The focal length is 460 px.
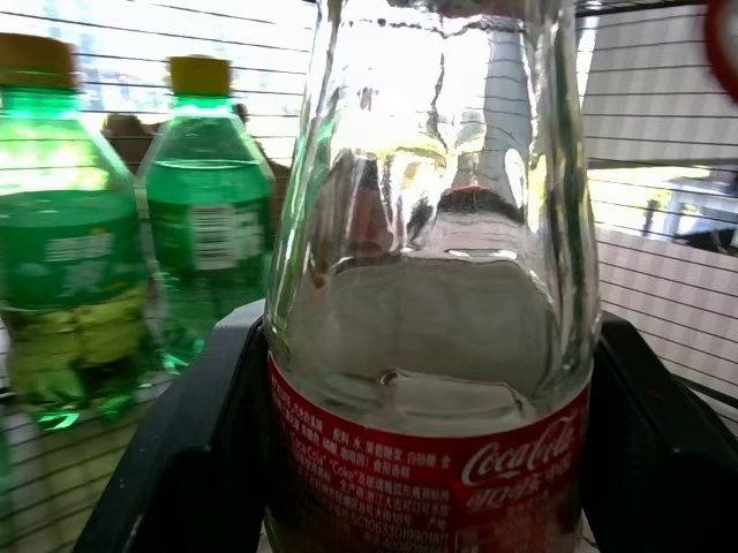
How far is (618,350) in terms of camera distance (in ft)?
0.228

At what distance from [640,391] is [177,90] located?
0.220 m

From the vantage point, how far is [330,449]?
0.197 feet

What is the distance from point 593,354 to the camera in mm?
67

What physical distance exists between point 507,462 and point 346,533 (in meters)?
0.024

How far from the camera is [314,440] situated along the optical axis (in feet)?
0.202

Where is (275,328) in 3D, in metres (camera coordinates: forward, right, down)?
(0.069, -0.014, 0.008)

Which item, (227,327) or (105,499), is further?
(227,327)

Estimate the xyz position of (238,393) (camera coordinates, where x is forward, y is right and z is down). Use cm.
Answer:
(6.3, -1.8, 1.6)

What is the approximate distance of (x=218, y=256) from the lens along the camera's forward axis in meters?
0.208

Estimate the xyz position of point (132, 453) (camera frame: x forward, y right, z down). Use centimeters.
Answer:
(5.8, -3.1, 2.3)

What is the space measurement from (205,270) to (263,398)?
0.493 feet

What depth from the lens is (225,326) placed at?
77 millimetres

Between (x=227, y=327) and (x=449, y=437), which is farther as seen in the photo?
(x=227, y=327)

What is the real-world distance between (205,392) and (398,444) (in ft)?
0.090

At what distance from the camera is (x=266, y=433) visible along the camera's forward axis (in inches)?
2.83

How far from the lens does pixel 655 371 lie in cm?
6.7

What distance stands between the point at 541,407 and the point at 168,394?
0.051 meters

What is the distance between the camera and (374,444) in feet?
0.188
